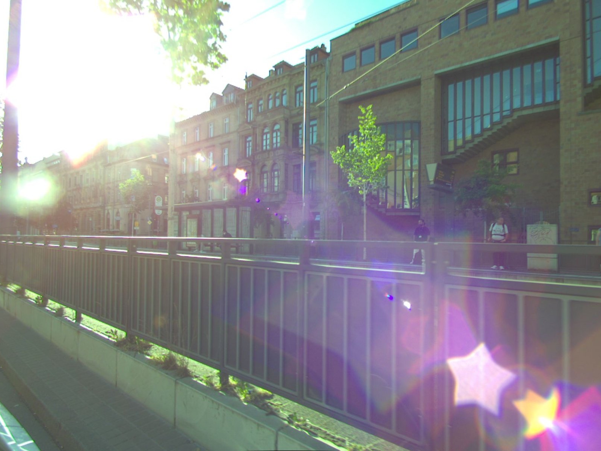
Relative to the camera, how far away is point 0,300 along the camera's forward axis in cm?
677

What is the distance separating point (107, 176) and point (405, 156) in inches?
2117

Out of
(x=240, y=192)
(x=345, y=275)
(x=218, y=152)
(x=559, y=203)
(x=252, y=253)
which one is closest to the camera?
(x=345, y=275)

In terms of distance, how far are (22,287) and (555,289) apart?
1132 cm

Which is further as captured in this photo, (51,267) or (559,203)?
(559,203)

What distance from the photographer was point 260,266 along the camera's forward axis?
14960 mm

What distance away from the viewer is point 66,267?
4630mm

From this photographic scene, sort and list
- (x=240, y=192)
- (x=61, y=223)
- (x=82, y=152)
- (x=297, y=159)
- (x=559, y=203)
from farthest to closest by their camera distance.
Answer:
(x=82, y=152), (x=61, y=223), (x=240, y=192), (x=297, y=159), (x=559, y=203)

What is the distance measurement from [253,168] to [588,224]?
28423 mm

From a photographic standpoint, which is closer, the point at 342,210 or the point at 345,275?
the point at 345,275

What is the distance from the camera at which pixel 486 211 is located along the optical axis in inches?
858

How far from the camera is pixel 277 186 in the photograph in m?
35.9

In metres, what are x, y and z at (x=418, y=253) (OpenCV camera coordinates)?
(4.32, 0.99, 13.88)

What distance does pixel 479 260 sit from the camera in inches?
511

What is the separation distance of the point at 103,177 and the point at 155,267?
60526 mm

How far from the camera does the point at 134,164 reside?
6048cm

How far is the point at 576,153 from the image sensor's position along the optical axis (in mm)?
21641

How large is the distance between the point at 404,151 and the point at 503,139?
277 inches

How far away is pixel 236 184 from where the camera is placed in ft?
136

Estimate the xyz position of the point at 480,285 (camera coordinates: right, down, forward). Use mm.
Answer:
(4491, 1468, 9479)

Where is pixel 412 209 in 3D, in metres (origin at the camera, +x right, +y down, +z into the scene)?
(8.20, -1.13, 27.69)

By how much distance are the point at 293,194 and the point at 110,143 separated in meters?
46.3

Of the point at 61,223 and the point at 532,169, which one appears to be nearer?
the point at 532,169
